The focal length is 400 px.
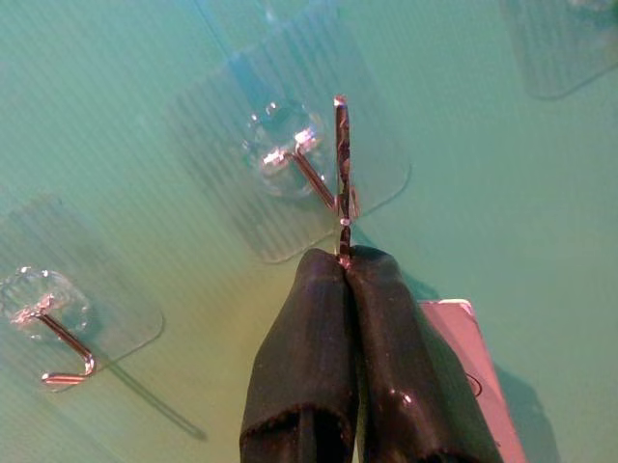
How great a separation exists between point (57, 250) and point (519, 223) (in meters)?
0.141

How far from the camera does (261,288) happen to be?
0.417 ft

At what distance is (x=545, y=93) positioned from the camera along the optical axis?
0.108 meters

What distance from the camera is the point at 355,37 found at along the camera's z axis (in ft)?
0.322

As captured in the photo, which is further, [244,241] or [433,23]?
[244,241]

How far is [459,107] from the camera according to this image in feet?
0.353

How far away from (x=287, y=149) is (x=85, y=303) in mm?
81

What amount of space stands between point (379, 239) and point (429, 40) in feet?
0.186

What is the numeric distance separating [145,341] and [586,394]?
175mm

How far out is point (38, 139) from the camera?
103mm

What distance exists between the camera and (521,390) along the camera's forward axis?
15.7 cm

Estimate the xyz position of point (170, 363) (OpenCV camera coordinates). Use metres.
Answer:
(-0.050, 0.046, 0.138)

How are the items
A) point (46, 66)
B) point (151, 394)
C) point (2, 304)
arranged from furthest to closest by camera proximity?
1. point (151, 394)
2. point (2, 304)
3. point (46, 66)

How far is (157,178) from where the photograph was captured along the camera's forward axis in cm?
11.0

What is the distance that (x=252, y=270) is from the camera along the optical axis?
0.124m

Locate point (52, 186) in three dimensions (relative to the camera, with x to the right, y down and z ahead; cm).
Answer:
(-7.2, -1.3, 10.8)

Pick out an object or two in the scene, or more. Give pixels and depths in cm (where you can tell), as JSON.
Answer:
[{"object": "thin silver key ring", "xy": [341, 175]}, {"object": "green wall", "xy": [502, 175], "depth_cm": 11.7}, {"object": "clear adhesive hook", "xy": [300, 164]}, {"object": "pale tag", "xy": [472, 371]}]
